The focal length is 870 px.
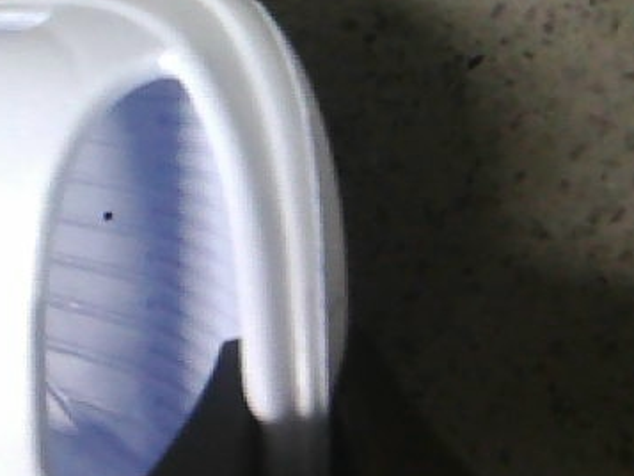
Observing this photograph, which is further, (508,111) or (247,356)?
(508,111)

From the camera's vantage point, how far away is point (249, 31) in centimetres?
11.3

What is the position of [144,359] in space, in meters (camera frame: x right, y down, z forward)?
(-0.029, 0.021, 0.151)

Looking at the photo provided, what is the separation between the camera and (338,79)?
0.550 feet

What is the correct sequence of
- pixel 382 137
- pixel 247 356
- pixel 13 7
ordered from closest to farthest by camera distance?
pixel 247 356
pixel 13 7
pixel 382 137

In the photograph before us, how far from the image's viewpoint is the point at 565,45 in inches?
5.53

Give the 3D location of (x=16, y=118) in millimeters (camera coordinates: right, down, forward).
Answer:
(-43, -17, 122)

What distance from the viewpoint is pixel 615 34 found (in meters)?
0.14

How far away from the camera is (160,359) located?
14.9cm

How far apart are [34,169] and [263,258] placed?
0.04 meters

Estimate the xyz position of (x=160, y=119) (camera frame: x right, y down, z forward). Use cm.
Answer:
(-2.6, -2.0, 14.3)

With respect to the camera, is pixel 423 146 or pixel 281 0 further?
pixel 281 0

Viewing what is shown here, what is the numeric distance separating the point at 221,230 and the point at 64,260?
1.26 inches

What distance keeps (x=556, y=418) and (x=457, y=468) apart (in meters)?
0.06

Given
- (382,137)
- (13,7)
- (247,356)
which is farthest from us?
(382,137)

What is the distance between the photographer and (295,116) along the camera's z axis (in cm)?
10.6

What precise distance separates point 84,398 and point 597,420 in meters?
0.08

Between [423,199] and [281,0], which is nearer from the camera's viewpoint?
[423,199]

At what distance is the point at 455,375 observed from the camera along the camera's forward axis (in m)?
0.15

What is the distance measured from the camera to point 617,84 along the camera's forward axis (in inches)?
5.34

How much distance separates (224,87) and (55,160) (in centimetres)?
2.8

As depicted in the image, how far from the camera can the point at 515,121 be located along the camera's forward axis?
146 millimetres
